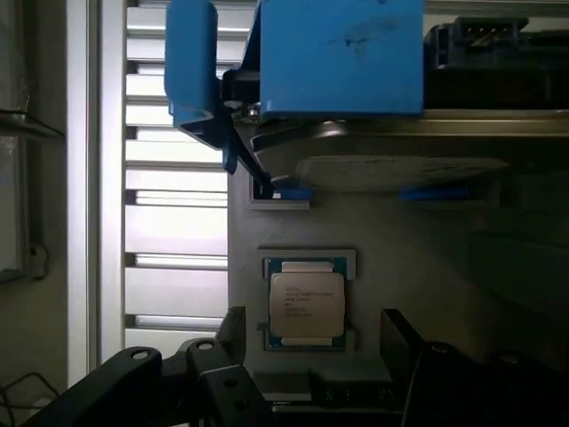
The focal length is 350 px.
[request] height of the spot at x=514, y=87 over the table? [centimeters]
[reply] 14.9 cm.
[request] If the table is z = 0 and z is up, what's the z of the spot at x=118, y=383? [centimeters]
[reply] 13.5 cm.
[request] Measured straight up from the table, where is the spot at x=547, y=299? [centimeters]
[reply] 6.6 cm.
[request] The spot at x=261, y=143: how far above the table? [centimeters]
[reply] 13.5 cm.
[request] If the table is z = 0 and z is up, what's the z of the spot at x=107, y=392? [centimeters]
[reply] 13.8 cm.
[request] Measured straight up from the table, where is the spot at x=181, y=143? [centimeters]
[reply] 0.0 cm.
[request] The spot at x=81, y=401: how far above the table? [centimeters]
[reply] 14.2 cm.
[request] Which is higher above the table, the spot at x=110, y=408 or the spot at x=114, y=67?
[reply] The spot at x=110, y=408.
